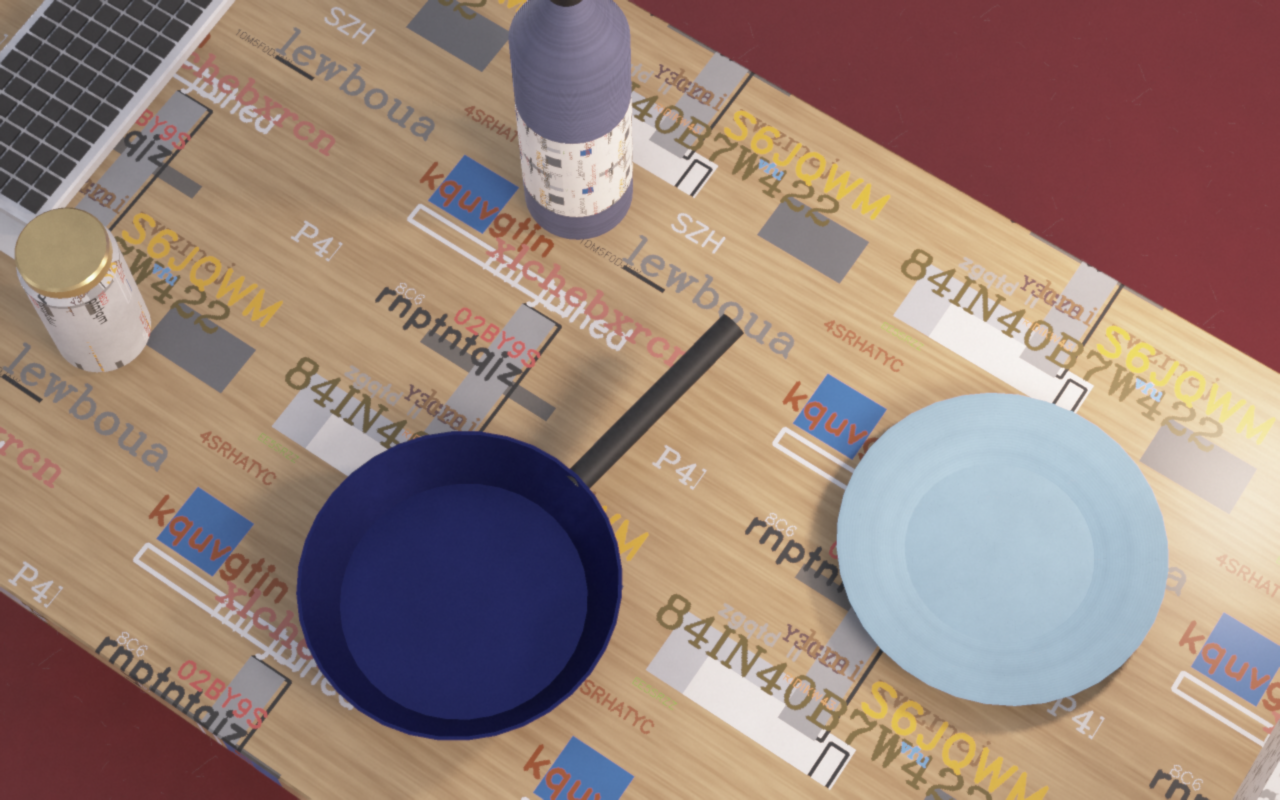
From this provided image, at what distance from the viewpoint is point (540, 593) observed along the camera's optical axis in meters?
1.732

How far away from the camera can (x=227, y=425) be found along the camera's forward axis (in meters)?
1.791

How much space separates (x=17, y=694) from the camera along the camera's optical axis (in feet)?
7.924

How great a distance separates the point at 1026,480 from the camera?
176.6 centimetres

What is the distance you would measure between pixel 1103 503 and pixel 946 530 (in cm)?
12.1

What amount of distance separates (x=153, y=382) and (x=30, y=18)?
0.350 m

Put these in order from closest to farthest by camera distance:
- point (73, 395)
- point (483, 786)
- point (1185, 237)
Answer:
1. point (483, 786)
2. point (73, 395)
3. point (1185, 237)

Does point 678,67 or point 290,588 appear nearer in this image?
point 290,588

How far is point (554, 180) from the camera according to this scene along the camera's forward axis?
1.768 m

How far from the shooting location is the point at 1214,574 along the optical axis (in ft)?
5.707

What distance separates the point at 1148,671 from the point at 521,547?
47.7 cm

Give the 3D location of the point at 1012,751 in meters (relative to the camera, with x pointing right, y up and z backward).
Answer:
(0.273, -0.257, -1.686)

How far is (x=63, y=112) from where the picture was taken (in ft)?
6.179

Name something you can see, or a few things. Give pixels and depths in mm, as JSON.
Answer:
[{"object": "pan", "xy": [474, 572], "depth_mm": 1738}]

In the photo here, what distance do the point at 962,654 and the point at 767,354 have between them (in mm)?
285

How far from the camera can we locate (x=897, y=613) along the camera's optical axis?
171.6 centimetres

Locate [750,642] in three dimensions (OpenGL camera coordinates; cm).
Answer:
(8.2, -18.1, -172.0)

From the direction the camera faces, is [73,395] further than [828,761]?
Yes
